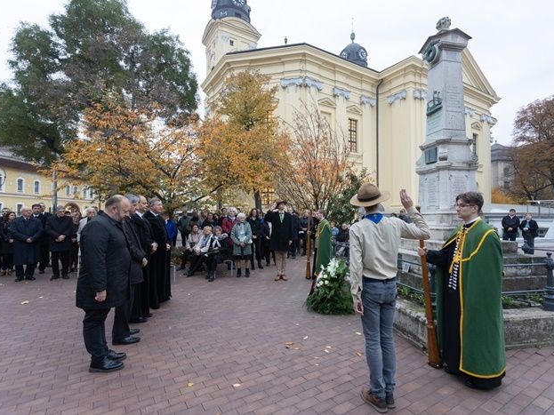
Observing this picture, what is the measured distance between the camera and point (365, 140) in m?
33.0

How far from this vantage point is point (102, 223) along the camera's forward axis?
4141 mm

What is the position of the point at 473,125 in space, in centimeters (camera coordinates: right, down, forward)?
(2044, -851, 3609)

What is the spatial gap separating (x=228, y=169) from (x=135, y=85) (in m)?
9.32

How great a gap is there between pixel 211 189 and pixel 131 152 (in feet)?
9.70

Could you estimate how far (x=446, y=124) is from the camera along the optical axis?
23.9ft

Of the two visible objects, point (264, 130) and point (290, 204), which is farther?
point (264, 130)

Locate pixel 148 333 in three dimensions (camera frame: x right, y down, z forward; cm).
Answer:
(-195, 192, 548)

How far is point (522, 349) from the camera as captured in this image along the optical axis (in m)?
4.29

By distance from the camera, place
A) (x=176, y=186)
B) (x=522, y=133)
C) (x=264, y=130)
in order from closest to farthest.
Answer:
(x=176, y=186), (x=264, y=130), (x=522, y=133)

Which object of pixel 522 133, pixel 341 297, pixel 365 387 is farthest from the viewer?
pixel 522 133

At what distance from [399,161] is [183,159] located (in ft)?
82.4

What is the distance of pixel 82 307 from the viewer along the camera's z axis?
13.1 feet

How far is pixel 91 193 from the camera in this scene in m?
16.1

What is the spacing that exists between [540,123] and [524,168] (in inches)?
187

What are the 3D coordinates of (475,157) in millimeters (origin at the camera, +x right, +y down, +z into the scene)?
(4110, -1032, 7190)

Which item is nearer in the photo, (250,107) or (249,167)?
(249,167)

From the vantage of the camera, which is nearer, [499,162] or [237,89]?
[237,89]

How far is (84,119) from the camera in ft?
50.6

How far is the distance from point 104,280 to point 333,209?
33.1ft

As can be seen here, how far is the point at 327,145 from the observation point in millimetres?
14871

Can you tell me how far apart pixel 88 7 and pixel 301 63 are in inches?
585

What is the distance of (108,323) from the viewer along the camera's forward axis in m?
6.10
